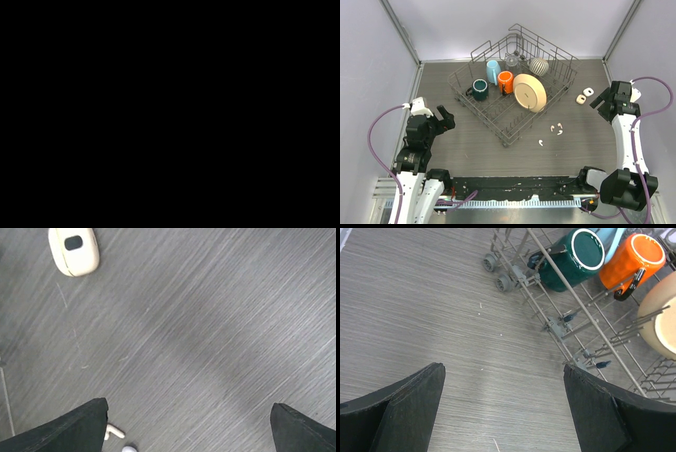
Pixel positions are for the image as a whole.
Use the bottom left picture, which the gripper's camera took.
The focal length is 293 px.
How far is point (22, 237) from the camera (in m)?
0.306
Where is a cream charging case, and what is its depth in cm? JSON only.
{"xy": [74, 244], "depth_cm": 27.6}
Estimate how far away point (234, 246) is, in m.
0.276
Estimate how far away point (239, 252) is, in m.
0.276
